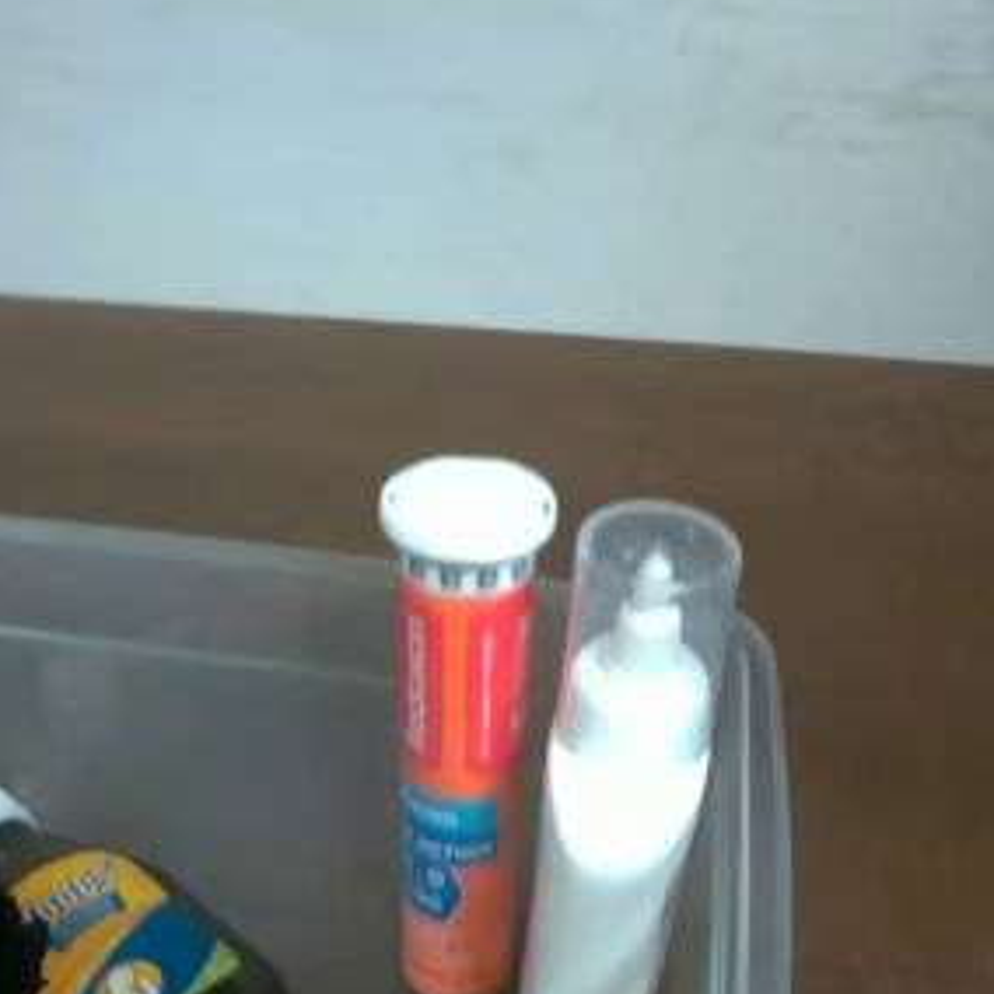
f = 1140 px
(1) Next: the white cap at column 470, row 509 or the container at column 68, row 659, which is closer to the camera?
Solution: Closer: the white cap
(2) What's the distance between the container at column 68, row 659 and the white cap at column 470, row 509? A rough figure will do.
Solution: Roughly 0.14 meters in a straight line.
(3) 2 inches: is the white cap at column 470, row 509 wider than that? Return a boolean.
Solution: false
